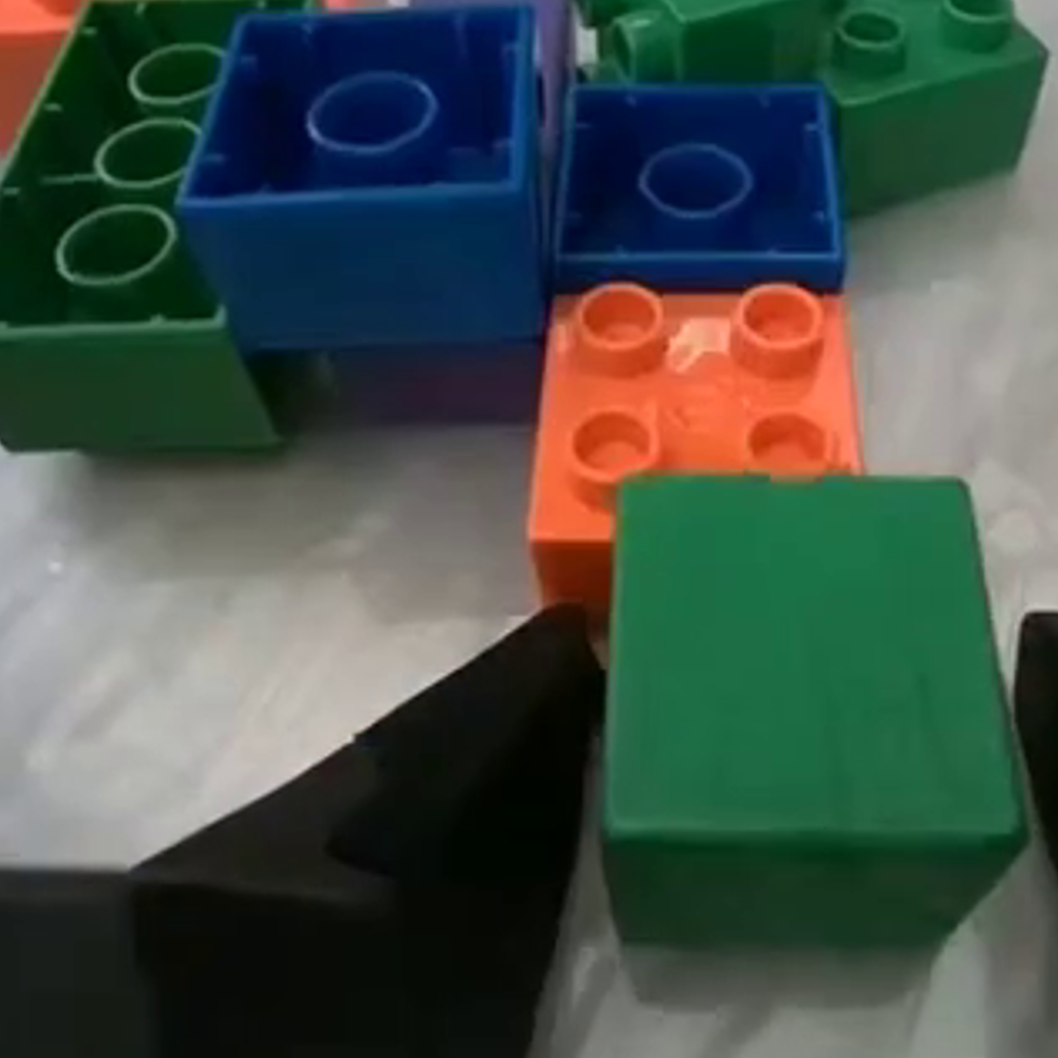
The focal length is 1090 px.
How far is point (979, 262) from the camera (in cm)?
14.8
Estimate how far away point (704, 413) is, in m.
0.106
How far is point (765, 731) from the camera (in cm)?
7.9
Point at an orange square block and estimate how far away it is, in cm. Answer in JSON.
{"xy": [698, 380], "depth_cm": 10.9}
